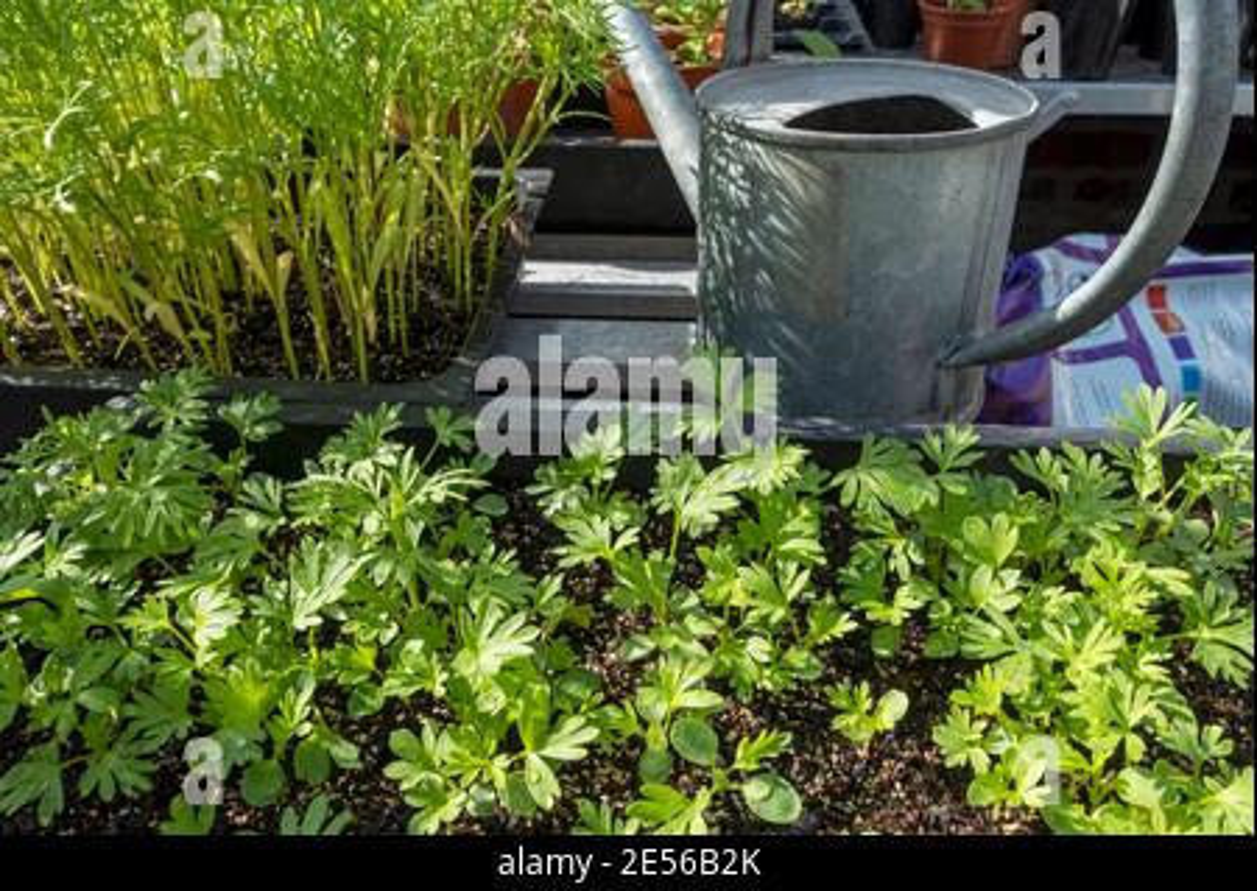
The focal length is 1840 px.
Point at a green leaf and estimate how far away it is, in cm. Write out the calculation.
Position in the image: (319, 582)
Opposite edges: (294, 629), (344, 546)
Apparent span = sqrt((344 - 294)^2 + (629 - 546)^2) = 97 px
Real span ≈ 4.5 cm
Distance from the camera = focal length * real span / apparent span = 1840 * 4.5 / 97 = 85.4 cm
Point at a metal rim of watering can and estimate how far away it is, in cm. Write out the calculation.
Position in the image: (872, 141)
Opposite edges: (696, 101), (1051, 113)
Apparent span = sqrt((1051 - 696)^2 + (113 - 101)^2) = 355 px
Real span ≈ 19.3 cm
Distance from the camera = focal length * real span / apparent span = 1840 * 19.3 / 355 = 100.0 cm
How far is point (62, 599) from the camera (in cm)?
86.8
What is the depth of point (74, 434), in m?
0.942
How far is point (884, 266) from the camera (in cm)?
100.3
